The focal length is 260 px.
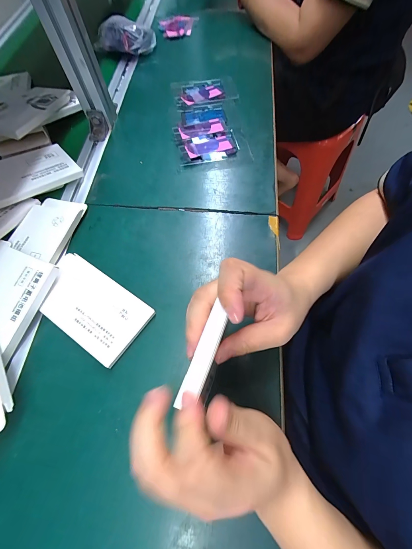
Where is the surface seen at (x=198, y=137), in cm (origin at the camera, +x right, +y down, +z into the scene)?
(-1.3, -23.7, 44.5)

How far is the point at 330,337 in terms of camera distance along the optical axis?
0.27m

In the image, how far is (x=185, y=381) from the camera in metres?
0.17

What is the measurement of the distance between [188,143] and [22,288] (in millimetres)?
337

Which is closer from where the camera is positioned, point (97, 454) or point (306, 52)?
point (97, 454)

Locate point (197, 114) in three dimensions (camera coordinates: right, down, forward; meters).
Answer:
(-0.017, -0.295, 0.475)

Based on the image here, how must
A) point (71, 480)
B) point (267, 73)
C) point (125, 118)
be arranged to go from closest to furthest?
point (71, 480), point (125, 118), point (267, 73)

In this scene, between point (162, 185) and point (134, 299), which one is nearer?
point (134, 299)

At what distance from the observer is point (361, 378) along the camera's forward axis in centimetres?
21.2

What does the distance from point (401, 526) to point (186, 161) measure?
46.8 cm

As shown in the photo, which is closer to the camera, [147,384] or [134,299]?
[147,384]

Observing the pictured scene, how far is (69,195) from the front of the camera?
0.42m

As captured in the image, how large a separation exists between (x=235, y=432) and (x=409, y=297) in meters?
0.16

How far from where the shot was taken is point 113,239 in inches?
14.70

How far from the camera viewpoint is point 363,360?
0.21m

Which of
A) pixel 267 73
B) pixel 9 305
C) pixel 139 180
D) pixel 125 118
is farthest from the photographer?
pixel 267 73

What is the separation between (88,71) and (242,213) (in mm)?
326

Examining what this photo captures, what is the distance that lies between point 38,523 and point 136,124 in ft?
1.89

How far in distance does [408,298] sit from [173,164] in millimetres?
374

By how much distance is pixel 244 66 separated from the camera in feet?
1.97

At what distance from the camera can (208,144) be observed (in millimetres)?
446

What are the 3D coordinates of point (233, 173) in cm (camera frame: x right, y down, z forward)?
(4.6, -16.6, 42.3)

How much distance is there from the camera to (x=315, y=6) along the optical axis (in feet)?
1.62
